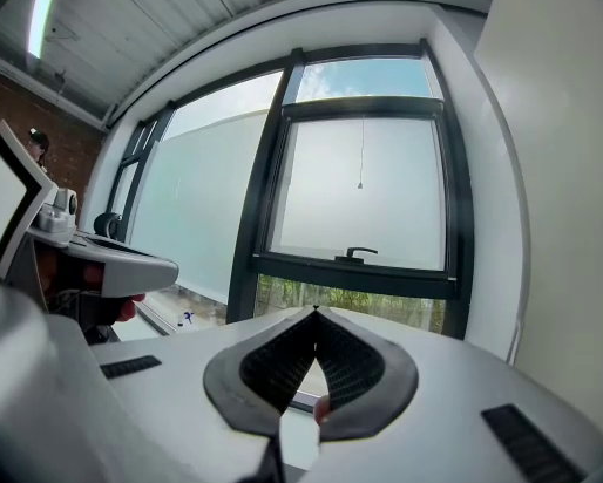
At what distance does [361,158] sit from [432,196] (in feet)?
1.21

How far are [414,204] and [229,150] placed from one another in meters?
1.13

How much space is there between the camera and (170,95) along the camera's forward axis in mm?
1407

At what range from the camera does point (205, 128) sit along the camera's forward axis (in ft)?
3.91

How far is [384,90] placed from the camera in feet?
2.47

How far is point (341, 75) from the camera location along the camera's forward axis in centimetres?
86.3

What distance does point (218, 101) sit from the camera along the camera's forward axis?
1233 millimetres

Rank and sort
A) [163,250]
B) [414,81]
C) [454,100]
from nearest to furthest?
1. [454,100]
2. [414,81]
3. [163,250]

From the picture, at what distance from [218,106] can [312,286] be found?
5.348 ft

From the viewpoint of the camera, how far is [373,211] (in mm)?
715

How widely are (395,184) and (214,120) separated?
4.805 ft

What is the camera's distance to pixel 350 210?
0.75m

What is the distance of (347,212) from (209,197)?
860 millimetres

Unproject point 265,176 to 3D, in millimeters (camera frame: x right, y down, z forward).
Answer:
(-177, -313, 818)

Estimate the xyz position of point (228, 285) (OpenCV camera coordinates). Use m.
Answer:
(-0.394, 0.241, 0.926)

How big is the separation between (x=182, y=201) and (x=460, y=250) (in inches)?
64.10

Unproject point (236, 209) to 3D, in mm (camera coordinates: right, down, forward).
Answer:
(-363, -174, 948)

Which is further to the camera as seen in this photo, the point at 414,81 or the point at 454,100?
the point at 414,81

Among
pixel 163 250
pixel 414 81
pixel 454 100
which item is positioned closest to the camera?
pixel 454 100

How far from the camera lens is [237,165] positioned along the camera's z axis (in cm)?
98.7

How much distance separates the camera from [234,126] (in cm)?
106.1

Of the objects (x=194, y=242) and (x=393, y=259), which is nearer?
(x=393, y=259)

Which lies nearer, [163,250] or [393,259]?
[393,259]
